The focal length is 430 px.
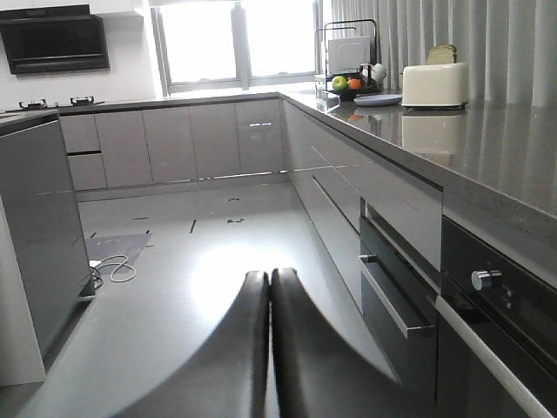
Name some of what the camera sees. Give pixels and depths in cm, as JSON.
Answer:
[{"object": "knob", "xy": [485, 279], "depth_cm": 63.0}]

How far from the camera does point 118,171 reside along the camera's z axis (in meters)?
3.861

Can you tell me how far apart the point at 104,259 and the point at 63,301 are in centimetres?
77.9

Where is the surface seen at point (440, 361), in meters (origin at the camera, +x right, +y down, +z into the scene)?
(0.337, 0.336, 0.851)

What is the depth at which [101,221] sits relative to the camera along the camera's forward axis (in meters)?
3.281

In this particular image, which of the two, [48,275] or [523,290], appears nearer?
[523,290]

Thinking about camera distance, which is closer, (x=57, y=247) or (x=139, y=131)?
(x=57, y=247)

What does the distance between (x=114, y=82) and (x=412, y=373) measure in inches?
157.84

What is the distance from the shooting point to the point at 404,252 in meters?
1.021

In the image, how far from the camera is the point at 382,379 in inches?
2.80

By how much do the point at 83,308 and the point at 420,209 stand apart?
1.733 metres

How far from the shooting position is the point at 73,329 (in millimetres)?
1874

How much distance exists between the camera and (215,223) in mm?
2652

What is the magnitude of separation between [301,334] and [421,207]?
85.4 cm

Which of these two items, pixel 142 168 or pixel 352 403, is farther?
pixel 142 168

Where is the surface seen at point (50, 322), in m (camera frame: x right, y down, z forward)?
(-0.849, 0.515, 1.694)

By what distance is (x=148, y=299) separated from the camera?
6.835ft

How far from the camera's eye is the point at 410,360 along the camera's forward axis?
1.007 metres
